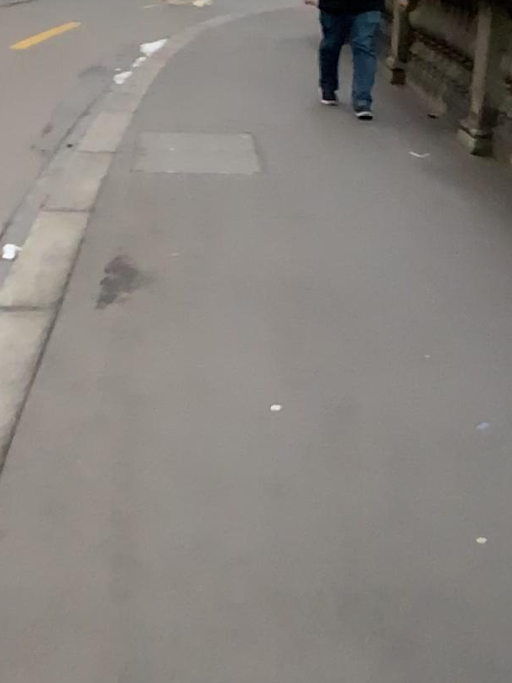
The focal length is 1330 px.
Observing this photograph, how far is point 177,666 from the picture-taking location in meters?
2.62

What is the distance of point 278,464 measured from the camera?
3.50 meters

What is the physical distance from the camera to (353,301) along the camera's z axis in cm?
488

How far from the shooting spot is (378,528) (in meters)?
3.17

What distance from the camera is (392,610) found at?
2823 millimetres

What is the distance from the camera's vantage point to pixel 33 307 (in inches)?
189

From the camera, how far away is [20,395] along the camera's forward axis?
399 cm
